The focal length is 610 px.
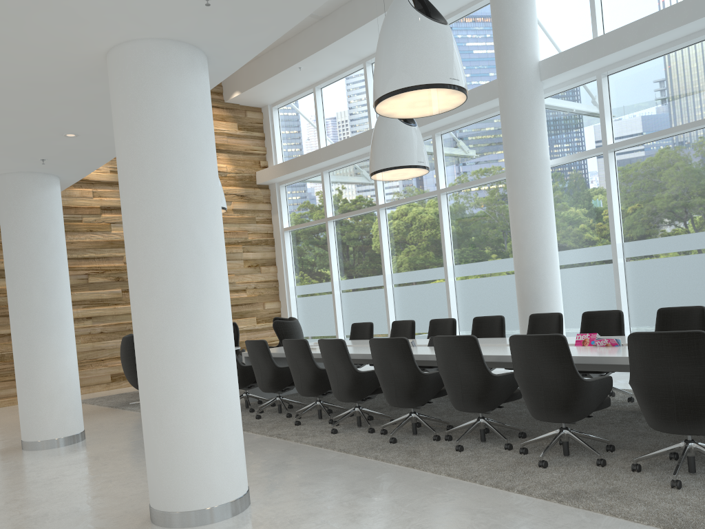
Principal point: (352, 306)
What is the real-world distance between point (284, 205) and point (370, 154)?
613 centimetres

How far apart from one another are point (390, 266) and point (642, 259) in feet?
16.6

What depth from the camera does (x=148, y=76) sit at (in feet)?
12.6

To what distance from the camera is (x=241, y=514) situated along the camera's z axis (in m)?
4.04

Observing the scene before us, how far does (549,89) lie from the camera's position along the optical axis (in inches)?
367

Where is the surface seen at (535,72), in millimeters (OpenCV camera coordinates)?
(2685, -3425, 8934)

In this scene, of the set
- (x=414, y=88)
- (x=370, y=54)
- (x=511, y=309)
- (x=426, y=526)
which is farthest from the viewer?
(x=370, y=54)

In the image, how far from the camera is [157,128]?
152 inches

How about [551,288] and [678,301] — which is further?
[551,288]

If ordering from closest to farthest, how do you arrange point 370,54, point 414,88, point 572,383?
point 572,383
point 414,88
point 370,54

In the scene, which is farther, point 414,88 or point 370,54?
point 370,54

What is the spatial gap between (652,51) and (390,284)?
20.0 feet

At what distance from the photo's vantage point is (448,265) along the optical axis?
1115 cm

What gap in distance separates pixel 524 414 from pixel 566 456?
162cm

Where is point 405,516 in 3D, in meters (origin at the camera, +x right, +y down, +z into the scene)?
(0.32, 1.27, 3.71)

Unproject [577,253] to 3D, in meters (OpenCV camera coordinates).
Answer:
(3.45, -0.81, 9.36)

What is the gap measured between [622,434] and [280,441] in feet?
10.3

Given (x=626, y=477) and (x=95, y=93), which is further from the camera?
(x=95, y=93)

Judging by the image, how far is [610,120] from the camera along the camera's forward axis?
28.8 ft

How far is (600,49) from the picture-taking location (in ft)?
27.1

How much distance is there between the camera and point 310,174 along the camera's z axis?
13.7 meters

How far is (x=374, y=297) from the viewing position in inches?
504

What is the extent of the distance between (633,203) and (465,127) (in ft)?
11.1
